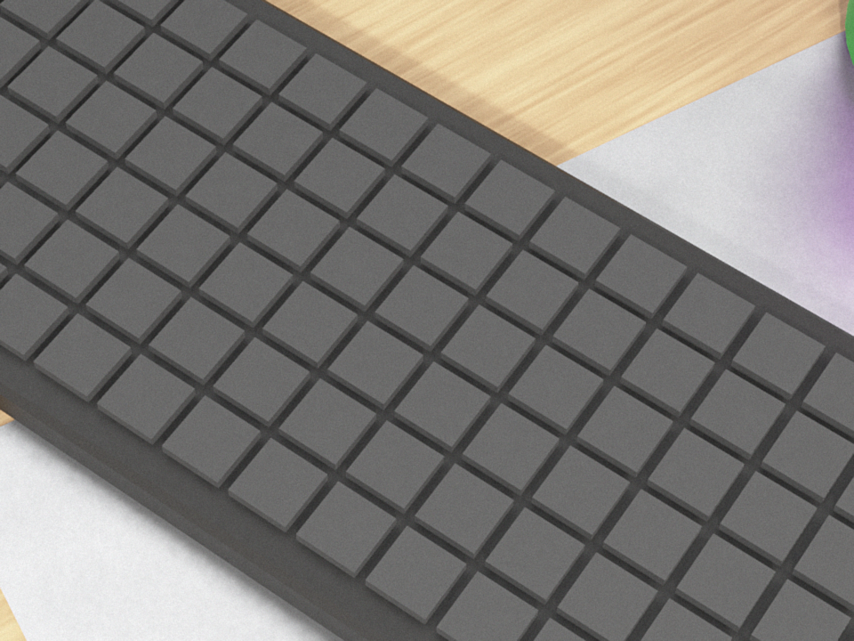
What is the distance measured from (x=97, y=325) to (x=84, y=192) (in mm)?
38

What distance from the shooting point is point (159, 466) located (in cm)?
45.6

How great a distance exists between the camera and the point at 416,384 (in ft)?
1.526

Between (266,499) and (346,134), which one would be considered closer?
(266,499)

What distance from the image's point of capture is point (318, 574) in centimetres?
44.4

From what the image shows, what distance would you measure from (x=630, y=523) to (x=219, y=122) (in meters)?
0.146

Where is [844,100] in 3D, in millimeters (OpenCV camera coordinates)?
(111, -58, 531)

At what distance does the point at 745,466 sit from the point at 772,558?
0.024 meters

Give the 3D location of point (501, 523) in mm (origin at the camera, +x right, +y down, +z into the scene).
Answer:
(17, 46, 451)

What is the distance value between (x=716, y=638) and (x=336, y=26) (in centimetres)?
20.2

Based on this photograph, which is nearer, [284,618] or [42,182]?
[284,618]

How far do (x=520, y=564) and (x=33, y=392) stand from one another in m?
0.120

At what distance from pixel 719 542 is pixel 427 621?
0.068 metres

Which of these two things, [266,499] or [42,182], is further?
[42,182]

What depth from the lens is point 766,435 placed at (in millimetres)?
464

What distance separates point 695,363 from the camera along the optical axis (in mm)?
470

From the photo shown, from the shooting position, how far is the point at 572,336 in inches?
18.61

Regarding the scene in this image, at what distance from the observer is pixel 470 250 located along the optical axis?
48.4 centimetres

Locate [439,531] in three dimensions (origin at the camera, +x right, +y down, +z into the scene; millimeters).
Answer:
(3, 47, 446)

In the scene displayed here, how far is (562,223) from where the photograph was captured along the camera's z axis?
0.489m

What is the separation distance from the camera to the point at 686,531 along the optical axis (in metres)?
0.448
